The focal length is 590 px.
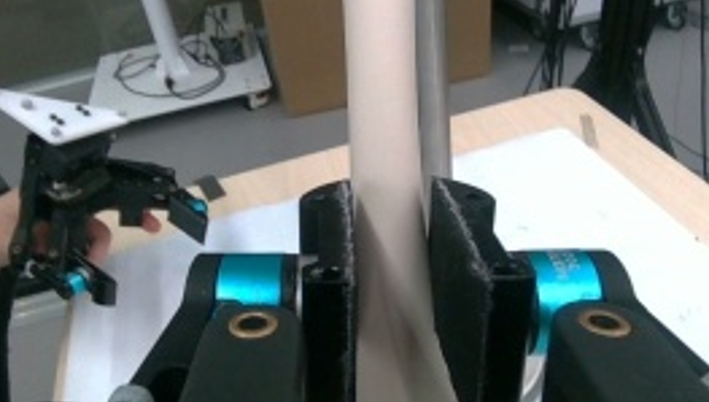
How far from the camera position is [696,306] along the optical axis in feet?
1.39

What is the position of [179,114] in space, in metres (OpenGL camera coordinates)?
(-0.647, 0.318, -2.142)

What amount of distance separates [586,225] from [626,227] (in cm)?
3.1

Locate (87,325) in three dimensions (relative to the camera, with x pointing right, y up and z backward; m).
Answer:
(-0.224, -0.104, -0.479)

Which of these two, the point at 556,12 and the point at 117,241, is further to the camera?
the point at 556,12

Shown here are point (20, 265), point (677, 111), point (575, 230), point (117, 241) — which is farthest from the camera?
point (677, 111)

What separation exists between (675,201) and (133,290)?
0.49 metres

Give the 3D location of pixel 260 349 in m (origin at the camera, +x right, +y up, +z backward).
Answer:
(-0.010, -0.015, -0.060)

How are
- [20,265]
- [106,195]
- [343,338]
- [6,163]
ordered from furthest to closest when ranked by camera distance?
[6,163] → [106,195] → [20,265] → [343,338]

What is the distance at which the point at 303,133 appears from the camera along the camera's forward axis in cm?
192.7

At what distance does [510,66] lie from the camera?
214.2 centimetres

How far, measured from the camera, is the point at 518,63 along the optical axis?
215.9 cm

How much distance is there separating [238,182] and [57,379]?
0.28 m

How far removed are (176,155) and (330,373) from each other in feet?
6.39

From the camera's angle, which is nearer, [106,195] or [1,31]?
[106,195]

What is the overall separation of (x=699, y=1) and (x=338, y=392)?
8.713 feet

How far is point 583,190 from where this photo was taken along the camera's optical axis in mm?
539

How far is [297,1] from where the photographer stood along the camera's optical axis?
1782mm

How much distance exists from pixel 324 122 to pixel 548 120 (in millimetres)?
1350

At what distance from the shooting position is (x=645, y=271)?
453 millimetres

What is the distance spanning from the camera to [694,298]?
0.43 m

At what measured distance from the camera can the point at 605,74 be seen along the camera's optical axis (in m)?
1.39

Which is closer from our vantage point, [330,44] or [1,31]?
[330,44]
